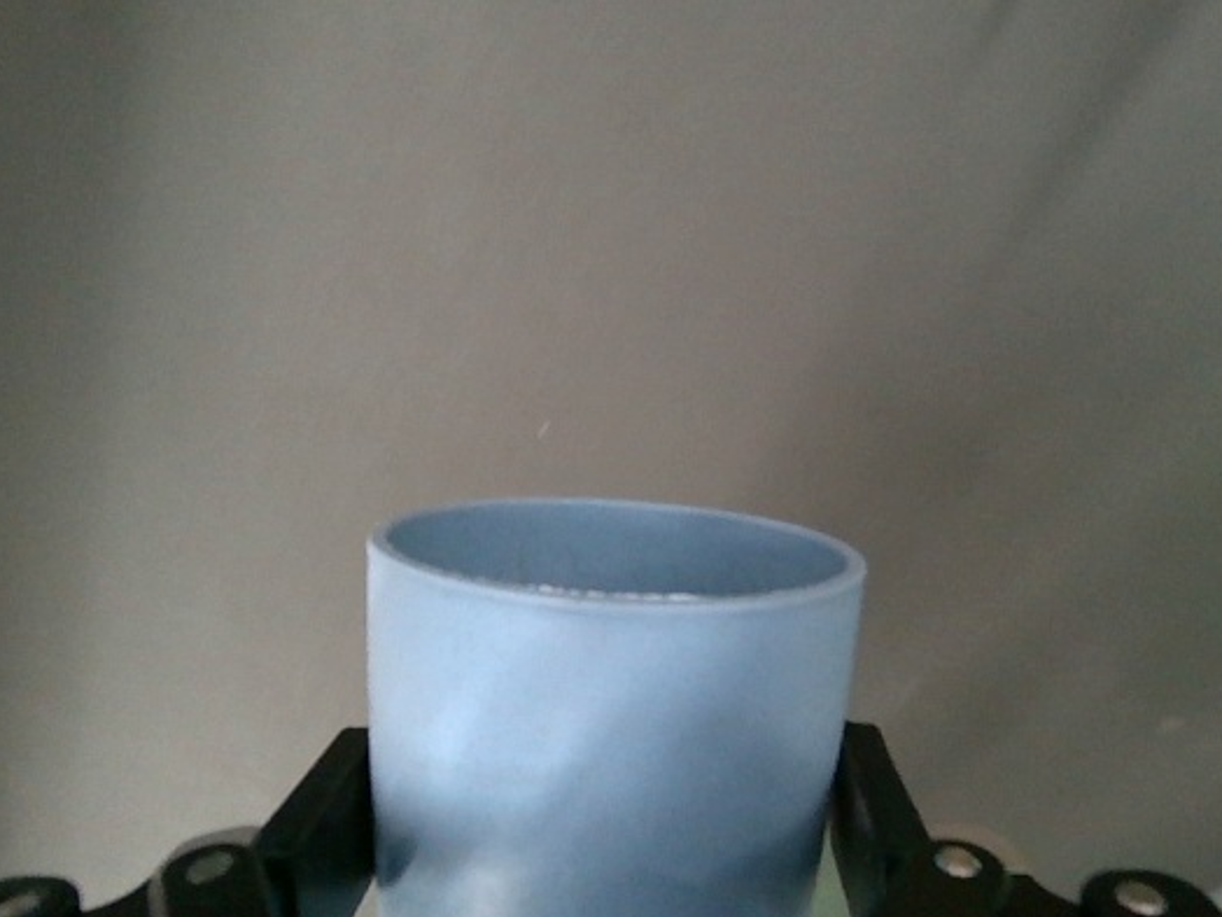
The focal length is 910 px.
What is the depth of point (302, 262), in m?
0.567
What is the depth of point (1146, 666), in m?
0.657
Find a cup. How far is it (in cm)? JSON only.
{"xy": [609, 682], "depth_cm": 11.2}
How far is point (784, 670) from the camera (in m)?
0.120
